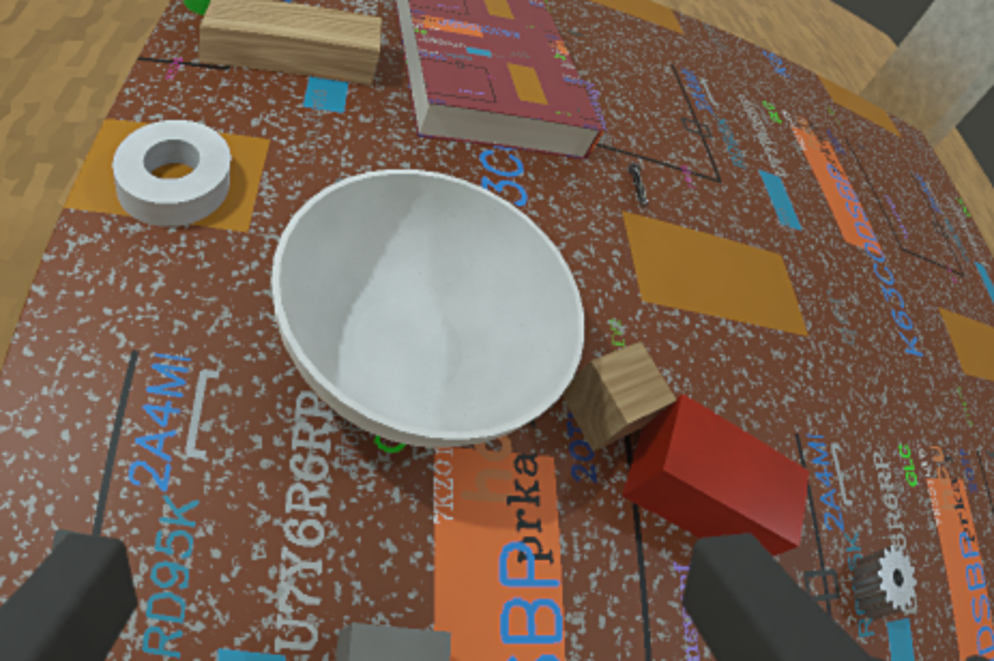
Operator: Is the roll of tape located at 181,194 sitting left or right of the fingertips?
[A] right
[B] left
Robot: B
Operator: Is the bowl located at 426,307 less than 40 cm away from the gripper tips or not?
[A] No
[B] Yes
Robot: B
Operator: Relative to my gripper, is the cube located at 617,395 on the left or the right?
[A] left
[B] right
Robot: B
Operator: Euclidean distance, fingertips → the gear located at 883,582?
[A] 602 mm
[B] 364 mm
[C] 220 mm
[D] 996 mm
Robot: B
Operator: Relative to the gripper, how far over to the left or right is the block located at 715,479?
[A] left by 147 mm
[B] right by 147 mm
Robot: B
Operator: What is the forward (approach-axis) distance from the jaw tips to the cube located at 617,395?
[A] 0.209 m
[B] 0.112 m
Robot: A
